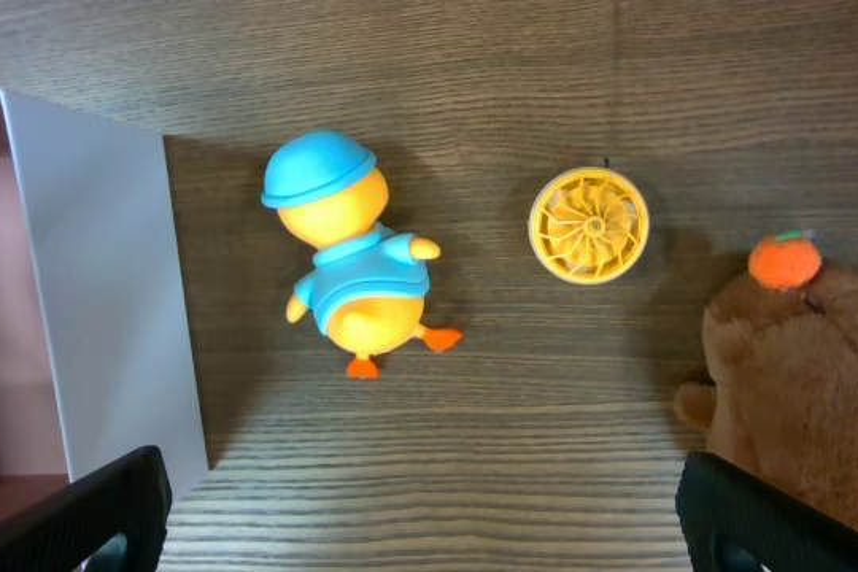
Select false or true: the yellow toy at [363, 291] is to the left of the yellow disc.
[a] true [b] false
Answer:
a
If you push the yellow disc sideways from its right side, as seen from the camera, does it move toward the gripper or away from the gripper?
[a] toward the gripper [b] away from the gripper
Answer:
a
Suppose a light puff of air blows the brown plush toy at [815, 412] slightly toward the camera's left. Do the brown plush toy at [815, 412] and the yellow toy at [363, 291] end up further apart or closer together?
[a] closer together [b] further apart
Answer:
a
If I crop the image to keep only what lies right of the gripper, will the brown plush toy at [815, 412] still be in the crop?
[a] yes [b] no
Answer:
a
